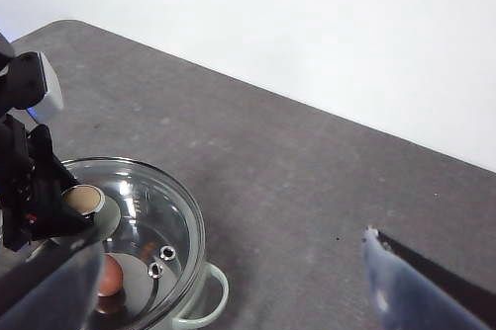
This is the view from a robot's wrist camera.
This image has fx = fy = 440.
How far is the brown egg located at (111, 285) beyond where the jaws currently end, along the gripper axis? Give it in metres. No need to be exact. 0.30 m from the fingertips.
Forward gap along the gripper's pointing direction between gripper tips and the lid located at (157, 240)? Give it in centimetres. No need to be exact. 36 cm forward.
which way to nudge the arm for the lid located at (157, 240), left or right Going by the photo, left.
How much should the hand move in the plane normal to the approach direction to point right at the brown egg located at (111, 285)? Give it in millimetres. The gripper should go 136 mm to the left and 246 mm down.
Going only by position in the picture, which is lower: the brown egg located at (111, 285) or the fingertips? In the picture, the brown egg located at (111, 285) appears lower than the fingertips.
